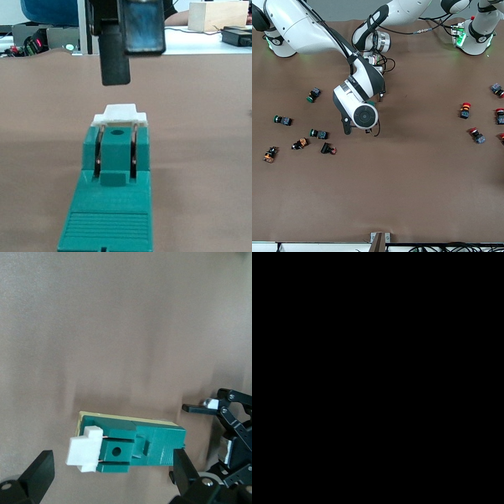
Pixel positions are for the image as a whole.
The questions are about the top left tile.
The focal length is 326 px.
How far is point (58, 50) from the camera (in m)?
0.76
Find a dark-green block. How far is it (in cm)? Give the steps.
Location: (108, 211)
Edges: (72, 200), (152, 200)
Span in pixels = 152 - 72 = 80 px
Real span ≈ 4.3 cm
Depth = focal length × real span / span in pixels = 326 × 4.3 / 80 = 17.5 cm
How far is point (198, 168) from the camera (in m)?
0.27
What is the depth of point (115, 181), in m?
0.18
